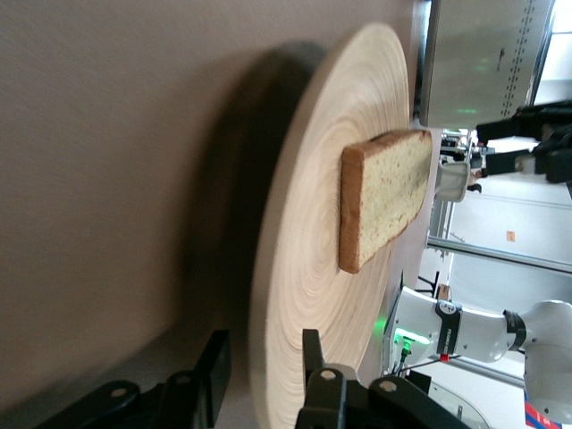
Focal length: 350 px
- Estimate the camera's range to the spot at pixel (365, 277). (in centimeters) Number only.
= 37.3
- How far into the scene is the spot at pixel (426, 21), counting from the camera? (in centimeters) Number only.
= 60.3
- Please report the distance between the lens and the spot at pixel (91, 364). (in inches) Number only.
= 4.8
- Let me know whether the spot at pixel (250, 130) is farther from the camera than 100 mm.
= yep
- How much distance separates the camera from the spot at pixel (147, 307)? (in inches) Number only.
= 5.5
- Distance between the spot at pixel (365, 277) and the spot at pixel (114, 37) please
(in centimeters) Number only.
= 32.1
